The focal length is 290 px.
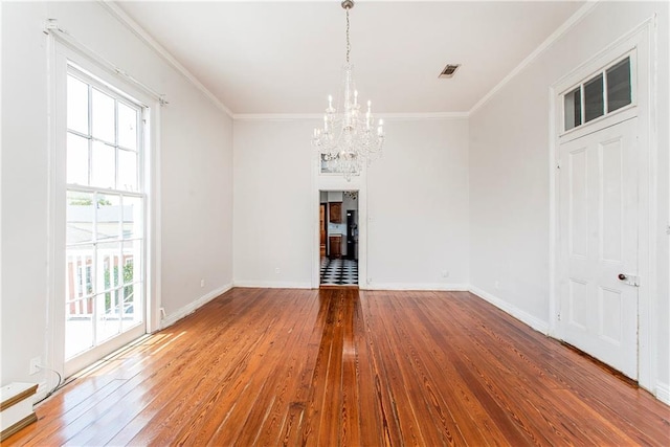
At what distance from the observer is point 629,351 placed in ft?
7.68

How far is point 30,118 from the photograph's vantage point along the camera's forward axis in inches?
78.9

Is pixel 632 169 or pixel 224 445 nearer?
pixel 224 445

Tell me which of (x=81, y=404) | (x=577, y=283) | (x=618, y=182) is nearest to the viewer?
(x=81, y=404)

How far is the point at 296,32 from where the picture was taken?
120 inches

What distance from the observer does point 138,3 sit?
2.65 metres

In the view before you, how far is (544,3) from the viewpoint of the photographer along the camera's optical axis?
2.65 meters

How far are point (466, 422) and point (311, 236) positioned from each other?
4047 millimetres

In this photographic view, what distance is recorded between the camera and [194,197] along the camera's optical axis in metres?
4.15

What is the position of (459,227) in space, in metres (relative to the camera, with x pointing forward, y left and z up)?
(5.39, -2.30, -0.08)

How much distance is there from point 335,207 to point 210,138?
652cm

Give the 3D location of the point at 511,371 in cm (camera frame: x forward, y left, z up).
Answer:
(246, -150, -125)

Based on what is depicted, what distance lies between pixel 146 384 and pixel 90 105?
243 cm

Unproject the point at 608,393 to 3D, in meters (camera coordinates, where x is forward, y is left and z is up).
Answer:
(2.15, -2.03, -1.25)

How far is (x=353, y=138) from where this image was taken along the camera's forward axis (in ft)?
10.7

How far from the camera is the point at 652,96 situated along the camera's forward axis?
2.16 m

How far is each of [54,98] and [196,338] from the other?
246 cm

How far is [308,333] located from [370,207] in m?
2.80

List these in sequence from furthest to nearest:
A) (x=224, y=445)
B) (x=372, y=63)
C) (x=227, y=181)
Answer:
(x=227, y=181)
(x=372, y=63)
(x=224, y=445)

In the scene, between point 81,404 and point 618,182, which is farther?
point 618,182

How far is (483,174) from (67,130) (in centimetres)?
524

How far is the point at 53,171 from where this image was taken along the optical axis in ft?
7.10

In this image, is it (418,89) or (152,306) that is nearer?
(152,306)
